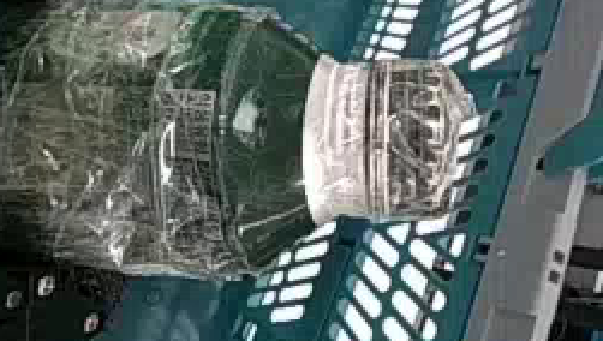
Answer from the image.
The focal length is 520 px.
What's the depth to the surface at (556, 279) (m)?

Close to 0.205 m.

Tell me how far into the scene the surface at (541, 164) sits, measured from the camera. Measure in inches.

8.8 in, roughly.

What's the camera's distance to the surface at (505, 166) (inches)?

Roughly 9.3 in.

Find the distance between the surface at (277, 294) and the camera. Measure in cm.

Approximately 35.0 cm.

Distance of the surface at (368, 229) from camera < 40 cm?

yes

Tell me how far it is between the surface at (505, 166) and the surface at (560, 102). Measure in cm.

That's roughly 3.8 cm.

